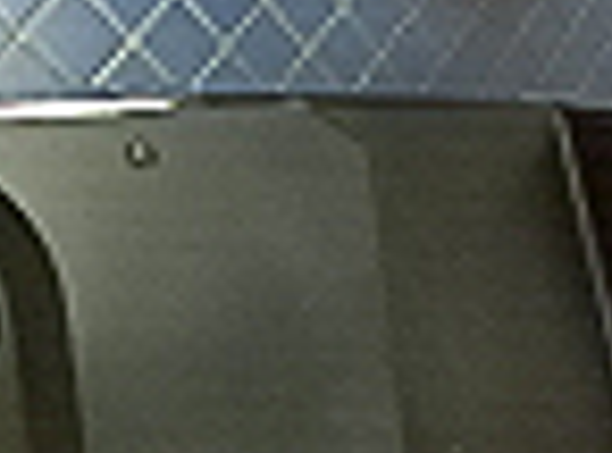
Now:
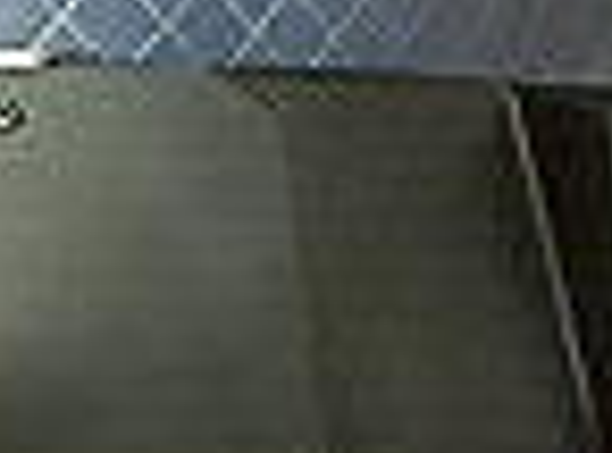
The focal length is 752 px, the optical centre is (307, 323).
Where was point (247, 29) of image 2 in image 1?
[299, 51]
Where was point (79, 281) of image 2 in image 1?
[200, 294]
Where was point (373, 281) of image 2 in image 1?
[435, 291]
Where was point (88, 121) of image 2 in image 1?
[206, 155]
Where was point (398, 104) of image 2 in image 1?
[456, 128]
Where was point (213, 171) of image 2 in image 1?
[308, 197]
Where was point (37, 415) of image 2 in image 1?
[167, 410]
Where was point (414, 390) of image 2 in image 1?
[473, 391]
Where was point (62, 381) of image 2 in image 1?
[186, 381]
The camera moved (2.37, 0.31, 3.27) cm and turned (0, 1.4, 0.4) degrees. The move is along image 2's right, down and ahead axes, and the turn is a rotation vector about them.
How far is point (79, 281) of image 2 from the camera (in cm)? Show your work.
Same point in image 1: (200, 294)
Lens distortion: small
Without the rotation = (200, 294) rotated by (0, -1.4, -0.4) degrees = (181, 295)
Parallax in x = 181 - 79 = 102 px
Pixels from centre = 181 - 307 = -126 px
Depth = (focal length * move right - pixels from centre * move ahead) / parallax = (752 * 2.37 - (-126) * 3.27) / 102 = (1782.24 - (-412.02)) / 102 = 2194.26 / 102 = 21.5 cm
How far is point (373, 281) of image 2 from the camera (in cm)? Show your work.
Same point in image 1: (435, 291)
Lens distortion: small
Without the rotation = (435, 291) rotated by (0, -1.4, -0.4) degrees = (416, 290)
Parallax in x = 416 - 373 = 43 px
Pixels from centre = 416 - 307 = 109 px
Depth = (focal length * move right - pixels from centre * move ahead) / parallax = (752 * 2.37 - 109 * 3.27) / 43 = (1782.24 - 356.43) / 43 = 1425.81 / 43 = 33.2 cm
